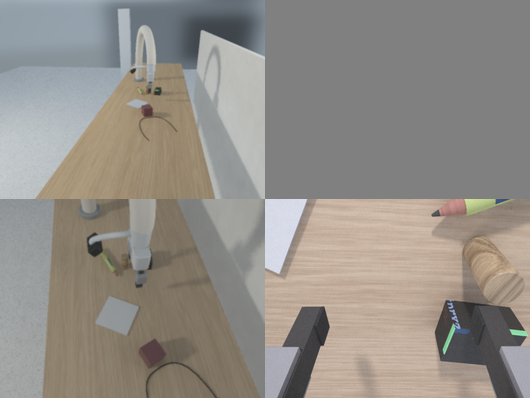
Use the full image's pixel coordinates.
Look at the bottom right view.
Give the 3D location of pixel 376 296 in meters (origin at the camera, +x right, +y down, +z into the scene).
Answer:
(-0.019, -0.002, 0.212)

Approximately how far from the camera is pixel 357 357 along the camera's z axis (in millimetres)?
260

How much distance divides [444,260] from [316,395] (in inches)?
9.50

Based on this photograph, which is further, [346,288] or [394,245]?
[346,288]

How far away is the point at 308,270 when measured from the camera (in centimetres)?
19.5

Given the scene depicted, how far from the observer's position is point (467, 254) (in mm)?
172

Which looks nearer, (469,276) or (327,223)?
(327,223)

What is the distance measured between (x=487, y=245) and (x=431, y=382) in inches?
7.52

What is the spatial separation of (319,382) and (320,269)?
0.160m

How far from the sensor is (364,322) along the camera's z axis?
0.230 meters

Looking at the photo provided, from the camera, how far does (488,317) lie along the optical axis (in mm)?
138

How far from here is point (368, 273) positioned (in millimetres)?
198

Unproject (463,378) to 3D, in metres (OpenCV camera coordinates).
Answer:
(0.081, 0.099, 0.287)

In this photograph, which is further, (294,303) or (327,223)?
(294,303)

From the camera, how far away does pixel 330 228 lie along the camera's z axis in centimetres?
17.4

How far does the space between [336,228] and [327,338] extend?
4.70 inches

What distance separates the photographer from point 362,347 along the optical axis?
25.0 cm
